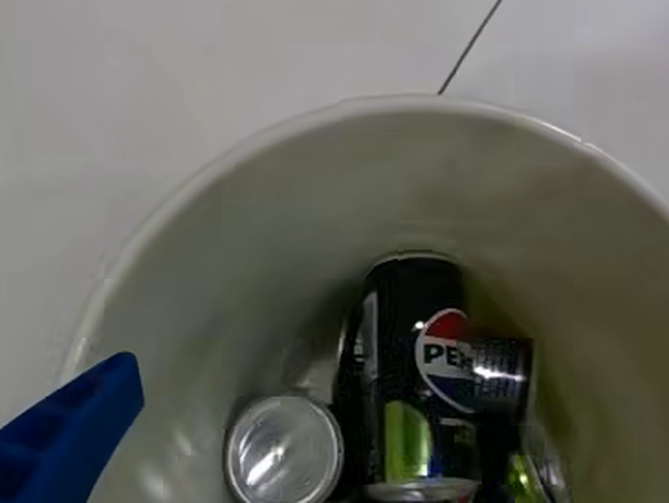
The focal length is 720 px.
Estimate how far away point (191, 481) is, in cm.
26.7
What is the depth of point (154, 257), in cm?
22.6
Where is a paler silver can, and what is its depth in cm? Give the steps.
Location: (285, 450)
Edge pixels: (224, 458), (343, 458)
Size in pixels = 343 - 224 = 119 px
Real size ≈ 4.9 cm
Depth = focal length * real size / size in pixels = 720 * 4.9 / 119 = 29.6 cm
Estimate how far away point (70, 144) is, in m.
0.481
